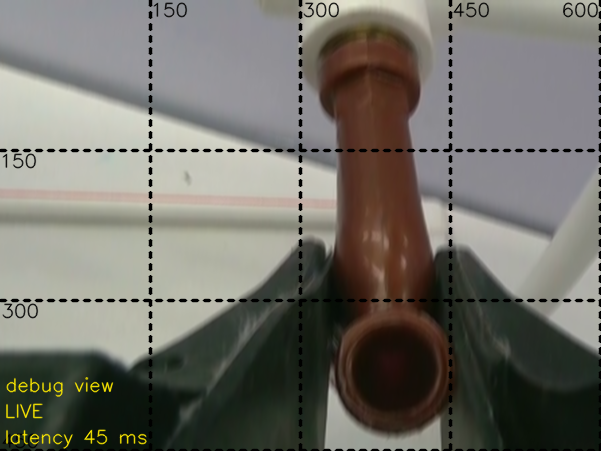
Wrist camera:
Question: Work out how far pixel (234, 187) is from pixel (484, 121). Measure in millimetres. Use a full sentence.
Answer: distance from pixel (234, 187) to pixel (484, 121) is roughly 263 mm

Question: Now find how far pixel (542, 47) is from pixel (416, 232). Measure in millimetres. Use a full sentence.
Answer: The direct distance between pixel (416, 232) and pixel (542, 47) works out to 401 mm.

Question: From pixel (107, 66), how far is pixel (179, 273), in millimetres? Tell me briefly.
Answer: Straight-line distance, pixel (107, 66) to pixel (179, 273): 253 mm.

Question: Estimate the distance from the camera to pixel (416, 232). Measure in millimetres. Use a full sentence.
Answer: Relative to the camera, pixel (416, 232) sits at a depth of 124 mm.

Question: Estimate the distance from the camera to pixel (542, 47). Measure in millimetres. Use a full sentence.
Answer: From where the picture was taken, pixel (542, 47) is about 451 mm away.

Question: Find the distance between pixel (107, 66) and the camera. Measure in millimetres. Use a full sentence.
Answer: From where the picture was taken, pixel (107, 66) is about 646 mm away.

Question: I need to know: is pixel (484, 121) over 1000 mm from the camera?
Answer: No.

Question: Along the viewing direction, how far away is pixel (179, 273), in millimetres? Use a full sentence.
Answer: The camera sees pixel (179, 273) at a depth of 549 mm.

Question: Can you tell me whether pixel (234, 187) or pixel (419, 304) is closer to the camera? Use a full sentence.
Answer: Between pixel (234, 187) and pixel (419, 304), the one that comes first in depth is pixel (419, 304).

